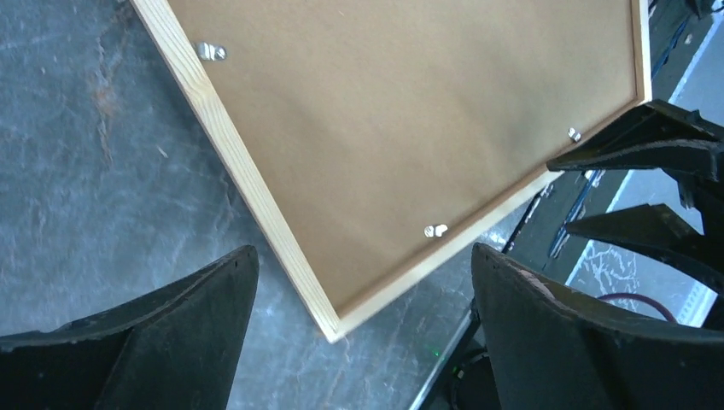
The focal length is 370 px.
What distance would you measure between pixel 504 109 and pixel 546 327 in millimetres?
281

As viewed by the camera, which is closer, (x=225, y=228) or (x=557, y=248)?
(x=225, y=228)

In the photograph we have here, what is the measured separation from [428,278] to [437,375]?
10.9 cm

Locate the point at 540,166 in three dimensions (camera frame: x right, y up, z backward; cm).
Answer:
(16.8, 3.8, -35.7)

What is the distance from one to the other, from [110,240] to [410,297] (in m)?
0.23

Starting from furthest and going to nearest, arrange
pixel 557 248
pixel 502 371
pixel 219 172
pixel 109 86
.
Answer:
pixel 557 248 > pixel 219 172 > pixel 109 86 > pixel 502 371

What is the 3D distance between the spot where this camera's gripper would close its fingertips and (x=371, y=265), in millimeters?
139

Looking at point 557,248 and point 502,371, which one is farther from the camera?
point 557,248

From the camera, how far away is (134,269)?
0.711 ft

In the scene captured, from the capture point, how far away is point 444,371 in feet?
1.20

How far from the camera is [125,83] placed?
0.642 ft

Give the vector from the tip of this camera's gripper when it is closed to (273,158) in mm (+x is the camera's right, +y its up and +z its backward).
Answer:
(-58, 49, -85)

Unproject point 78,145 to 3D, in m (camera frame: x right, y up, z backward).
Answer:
(-0.152, 0.032, -0.192)

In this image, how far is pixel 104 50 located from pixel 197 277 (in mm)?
157

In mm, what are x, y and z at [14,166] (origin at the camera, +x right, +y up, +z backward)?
(-175, 19, -182)

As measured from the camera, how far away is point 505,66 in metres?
0.32

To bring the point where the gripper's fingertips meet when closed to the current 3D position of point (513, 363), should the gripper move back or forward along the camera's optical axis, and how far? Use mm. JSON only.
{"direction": "back", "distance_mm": 43}

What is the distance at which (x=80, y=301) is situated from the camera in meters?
0.21

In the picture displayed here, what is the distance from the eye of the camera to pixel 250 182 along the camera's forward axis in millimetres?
218

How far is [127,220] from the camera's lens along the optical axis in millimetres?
210

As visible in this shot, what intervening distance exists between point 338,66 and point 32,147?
174mm

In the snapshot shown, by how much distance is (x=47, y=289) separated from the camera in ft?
0.65

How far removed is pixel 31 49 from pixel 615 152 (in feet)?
1.15

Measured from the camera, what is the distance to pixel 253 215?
0.23m

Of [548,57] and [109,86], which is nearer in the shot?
[109,86]

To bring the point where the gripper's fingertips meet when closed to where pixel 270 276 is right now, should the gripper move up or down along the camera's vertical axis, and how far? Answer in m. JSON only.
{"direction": "down", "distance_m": 0.031}

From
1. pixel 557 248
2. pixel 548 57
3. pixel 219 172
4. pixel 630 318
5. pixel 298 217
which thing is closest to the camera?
pixel 630 318
